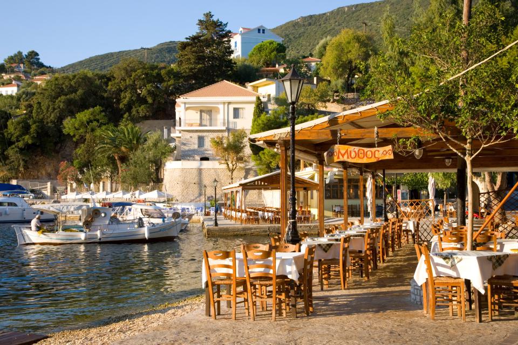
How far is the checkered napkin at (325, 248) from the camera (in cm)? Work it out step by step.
Edges: (317, 245), (334, 244)
True span ≈ 28.4 cm
Span in the image = √((334 − 317)² + (245 − 244)²) = 17 px
Focal length ≈ 570 px
Depth = focal length × true span / span in the image = 570 × 28.4 / 17 = 952.2 cm
